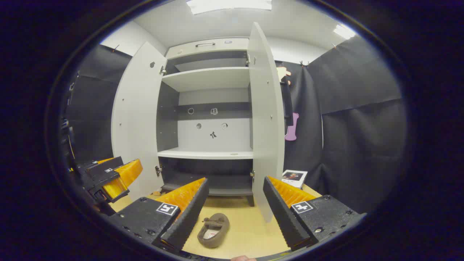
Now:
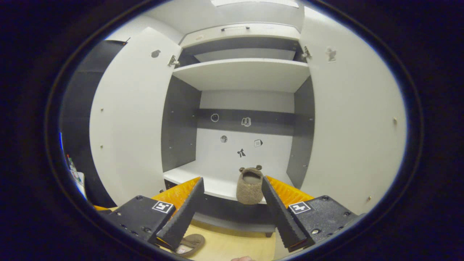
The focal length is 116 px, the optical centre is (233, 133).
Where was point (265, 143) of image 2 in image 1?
[229, 125]
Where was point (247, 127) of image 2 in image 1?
[215, 115]
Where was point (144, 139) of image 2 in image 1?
[146, 123]
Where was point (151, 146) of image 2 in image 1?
[150, 130]
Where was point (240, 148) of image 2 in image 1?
[211, 131]
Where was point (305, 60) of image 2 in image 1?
[248, 65]
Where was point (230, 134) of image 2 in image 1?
[203, 121]
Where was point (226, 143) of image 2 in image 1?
[200, 128]
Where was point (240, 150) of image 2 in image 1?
[212, 133]
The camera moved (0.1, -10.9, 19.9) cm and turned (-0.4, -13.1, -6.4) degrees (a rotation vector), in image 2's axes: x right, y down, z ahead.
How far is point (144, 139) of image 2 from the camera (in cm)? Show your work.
Match in image 1: (146, 123)
Lens distortion: too large to triangulate
Depth by eye: about 27.9 cm
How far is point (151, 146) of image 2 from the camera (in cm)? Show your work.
Match in image 1: (150, 130)
Lens distortion: too large to triangulate
Depth by eye: about 31.2 cm
